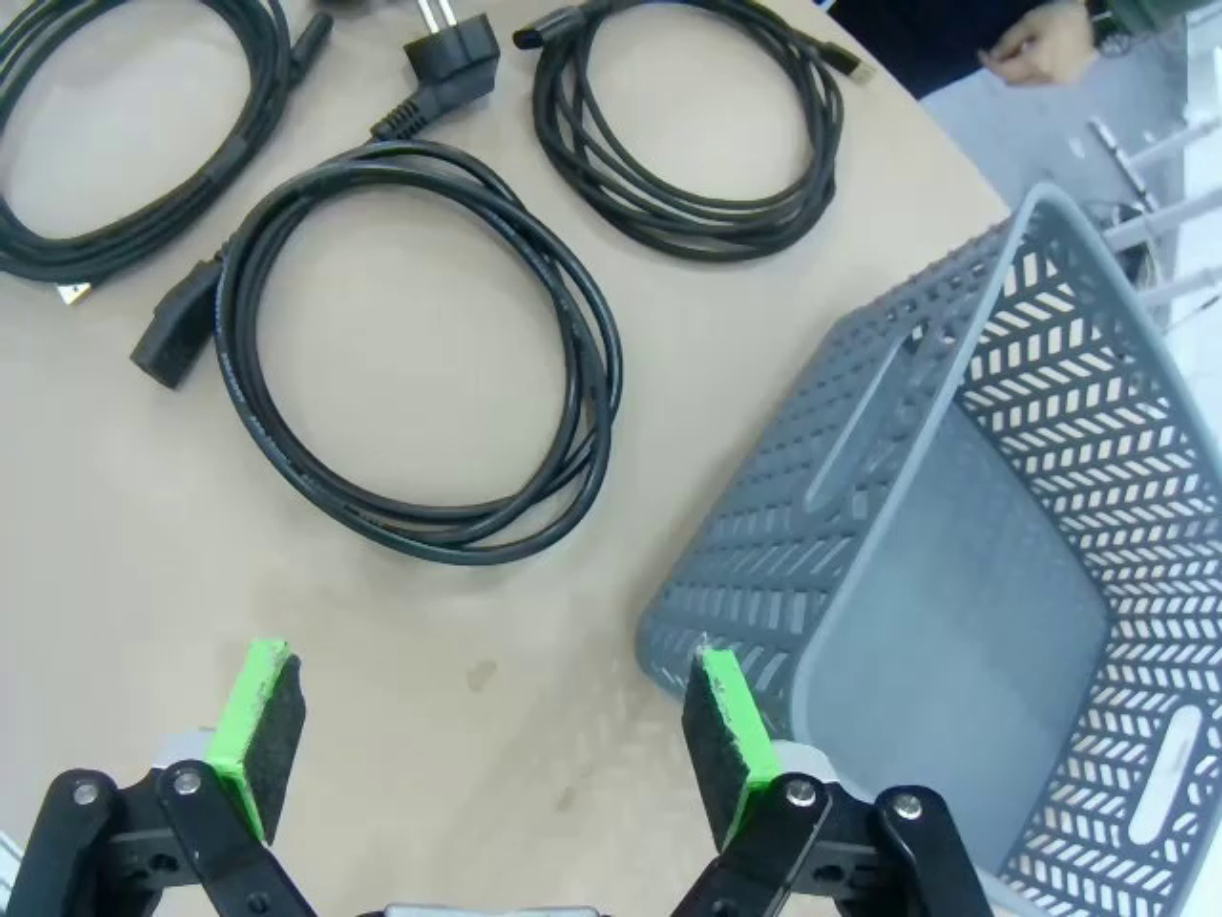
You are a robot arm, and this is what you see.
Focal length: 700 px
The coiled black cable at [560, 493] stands 0.9 inches high.
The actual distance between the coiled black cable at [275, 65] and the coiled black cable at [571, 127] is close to 5.2 inches.
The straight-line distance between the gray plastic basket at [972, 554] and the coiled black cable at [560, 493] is 8.6 inches.
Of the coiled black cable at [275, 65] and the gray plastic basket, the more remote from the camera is the gray plastic basket.
